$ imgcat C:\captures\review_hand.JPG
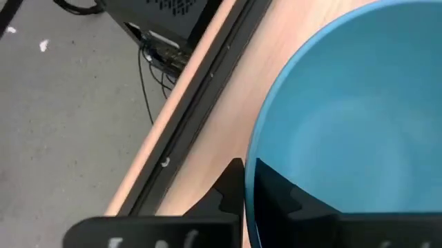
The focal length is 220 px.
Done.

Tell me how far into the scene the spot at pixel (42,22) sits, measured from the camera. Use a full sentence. From where the picture was taken, the spot at pixel (42,22) is about 80.8 cm away.
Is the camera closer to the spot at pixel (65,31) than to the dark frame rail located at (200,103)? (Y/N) N
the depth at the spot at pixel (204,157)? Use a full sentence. The image puts the spot at pixel (204,157) at a depth of 15.6 cm.
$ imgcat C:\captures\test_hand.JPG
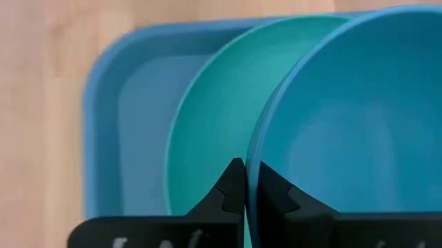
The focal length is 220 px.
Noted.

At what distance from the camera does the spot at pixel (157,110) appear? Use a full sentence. The distance between the lens and the spot at pixel (157,110) is 19.1 cm.
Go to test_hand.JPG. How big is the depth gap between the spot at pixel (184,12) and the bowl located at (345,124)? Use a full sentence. Taking the bowl located at (345,124) as the reference, the spot at pixel (184,12) is farther away by 7.5 cm.
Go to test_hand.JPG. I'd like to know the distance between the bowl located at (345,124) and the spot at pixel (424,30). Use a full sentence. Measured point to point, the bowl located at (345,124) and the spot at pixel (424,30) are 5.5 cm apart.
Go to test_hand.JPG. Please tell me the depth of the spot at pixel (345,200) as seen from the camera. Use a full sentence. Looking through the camera, the spot at pixel (345,200) is about 13.0 cm away.
